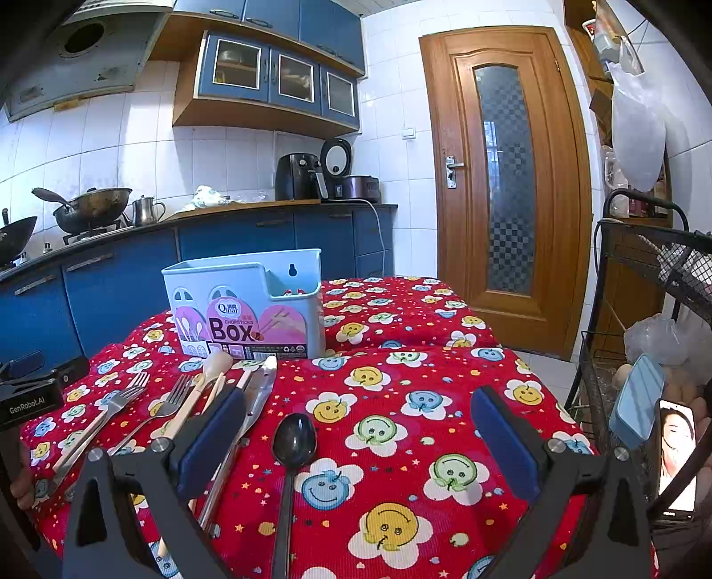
Q1. Could you figure out which of the dark spoon seen at 292,441 and pixel 174,172 is farther away?
A1. Pixel 174,172

Q2. Could you figure out which of the wooden door seen at 507,178 and the pale blue utensil box seen at 249,303 is farther away?
A2. The wooden door

Q3. Could you figure out which of pixel 485,523 and pixel 536,206 is farther away?
A3. Pixel 536,206

Q4. Could you figure out which of pixel 400,111 and pixel 527,429 is farther away?
A4. Pixel 400,111

Q5. Could you figure out which of pixel 556,232 and pixel 504,329 is farther away?
A5. Pixel 504,329

Q6. If I drew a straight line from the dark spoon seen at 292,441 to pixel 527,429, how long would it be (inches)?
A6. 5.3 in

Q7. Work out how far the wooden door seen at 507,178 is from the pale blue utensil box seen at 249,303. (in inches)
A7. 54.3 in

